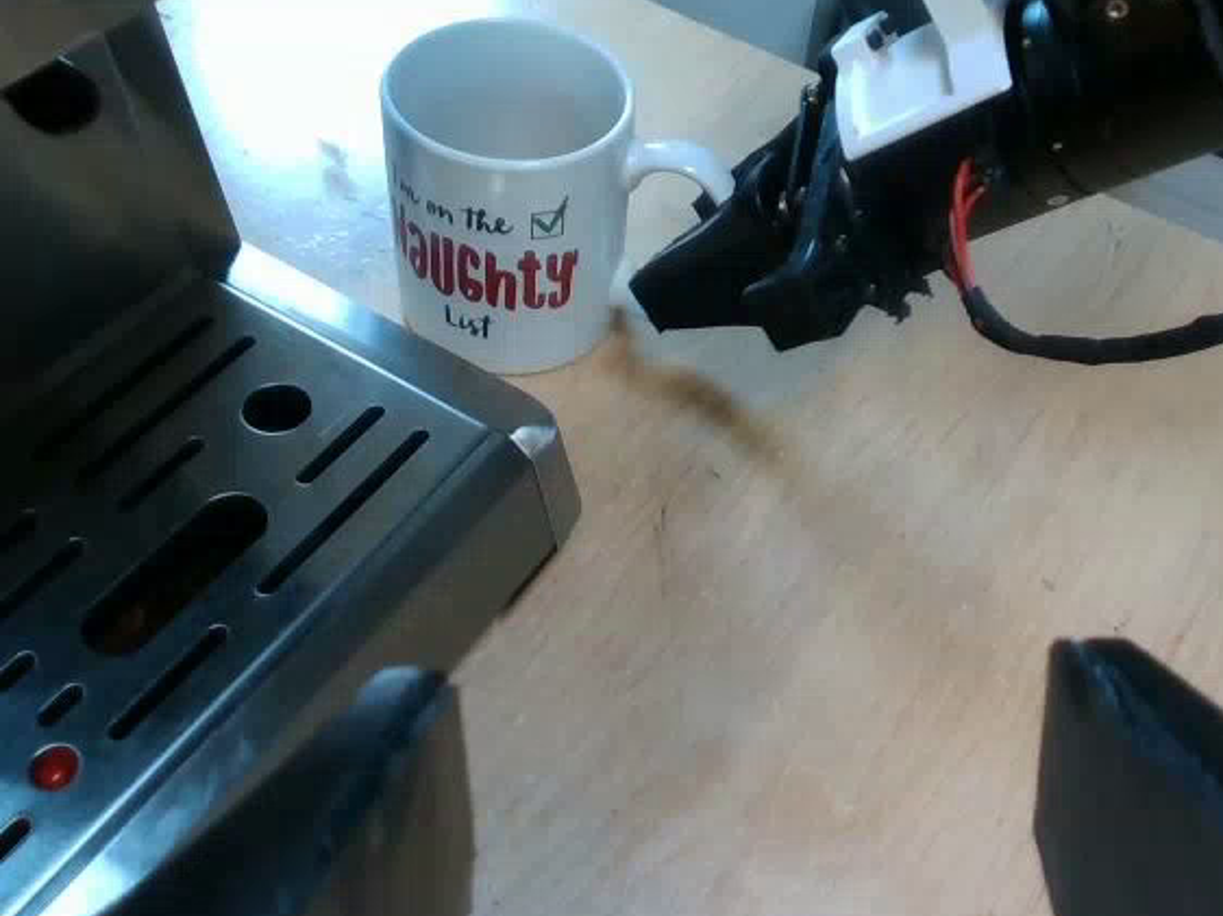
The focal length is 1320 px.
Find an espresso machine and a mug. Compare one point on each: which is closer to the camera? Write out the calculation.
Espresso machine: pixel (88, 166), depth ≈ 35.0 cm
Mug: pixel (505, 188), depth ≈ 40.3 cm
Compare the depths: 35.0 < 40.3
Closer to the camera: espresso machine
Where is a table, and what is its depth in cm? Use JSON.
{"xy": [934, 558], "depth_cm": 44.2}
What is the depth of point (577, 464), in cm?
44.9
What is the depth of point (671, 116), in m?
0.582
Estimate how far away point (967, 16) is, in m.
0.335
